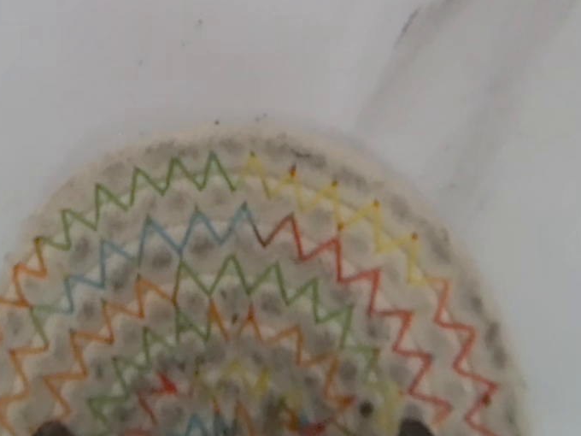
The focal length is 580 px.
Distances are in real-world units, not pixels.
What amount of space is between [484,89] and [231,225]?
5.4cm

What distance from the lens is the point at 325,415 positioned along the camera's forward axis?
0.11m

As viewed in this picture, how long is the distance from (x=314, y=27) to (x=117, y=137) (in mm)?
43

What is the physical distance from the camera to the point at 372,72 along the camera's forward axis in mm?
110

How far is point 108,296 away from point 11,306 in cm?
1.8

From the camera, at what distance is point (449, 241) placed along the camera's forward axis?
0.11 metres

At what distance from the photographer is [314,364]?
0.11 metres

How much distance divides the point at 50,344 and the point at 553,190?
9.8cm

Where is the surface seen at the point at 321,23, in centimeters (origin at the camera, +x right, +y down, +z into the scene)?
(0.6, -3.6, 10.9)

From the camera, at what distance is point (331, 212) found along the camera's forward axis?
111 millimetres

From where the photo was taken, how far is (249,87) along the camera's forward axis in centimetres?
10.8

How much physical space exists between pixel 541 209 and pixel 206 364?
0.226 ft

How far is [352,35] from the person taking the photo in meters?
0.11

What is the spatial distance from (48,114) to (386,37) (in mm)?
67

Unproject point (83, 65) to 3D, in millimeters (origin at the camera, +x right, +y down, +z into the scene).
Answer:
(-40, -28, 104)

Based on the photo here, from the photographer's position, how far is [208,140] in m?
0.10

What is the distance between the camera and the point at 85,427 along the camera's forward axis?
0.359 feet

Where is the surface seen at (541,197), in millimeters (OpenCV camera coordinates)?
(47, -5, 116)
